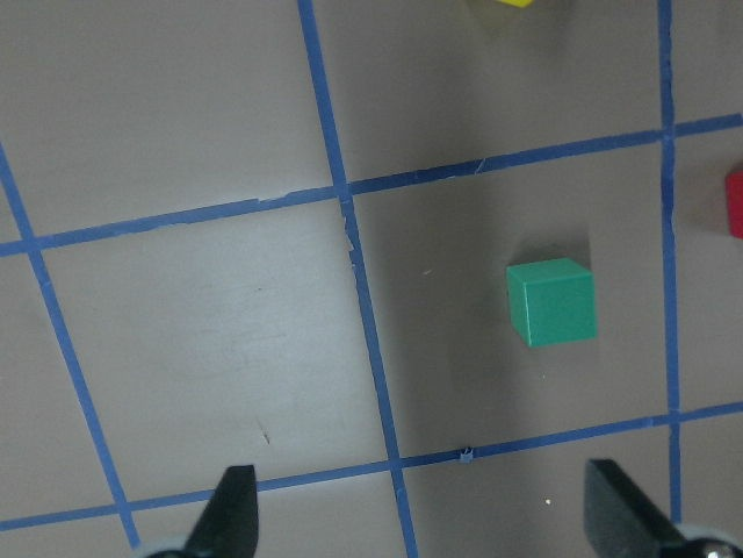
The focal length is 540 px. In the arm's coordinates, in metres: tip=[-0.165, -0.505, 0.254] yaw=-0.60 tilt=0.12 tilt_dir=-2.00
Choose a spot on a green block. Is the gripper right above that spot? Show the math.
Green block: pixel (550, 293)
Spot straight below the gripper: (386, 278)
Offset right in the picture ~ 0.110 m
Offset up in the picture ~ -0.002 m
Picture right, in the arm's axes = (cos(yaw), sin(yaw)) = (cos(-0.60), sin(-0.60)) = (0.825, -0.565)
Picture up, in the arm's axes = (-sin(yaw), cos(yaw)) = (0.565, 0.825)
Move = offset right * picture right + offset up * picture up = 0.110 * (0.825, -0.565) + (-0.002) * (0.565, 0.825) = (0.090, -0.064) m
New position = tip + move = (-0.165, -0.505) + (0.090, -0.064) = (-0.075, -0.569) m
Distance to move = sqrt(0.090**2 + (-0.064)**2) = 0.110 m
Lined up (within 0.02 m)? 0.110 >= 0.02, so no
